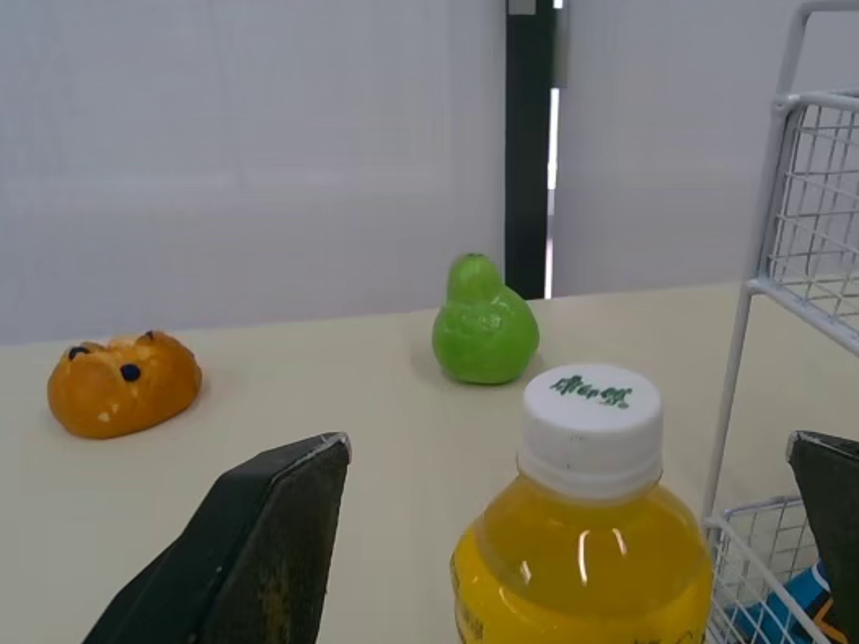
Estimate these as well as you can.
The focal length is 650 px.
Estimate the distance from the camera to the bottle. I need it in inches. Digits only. 5.1
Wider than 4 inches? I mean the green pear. No
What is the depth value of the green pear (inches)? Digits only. 16.8
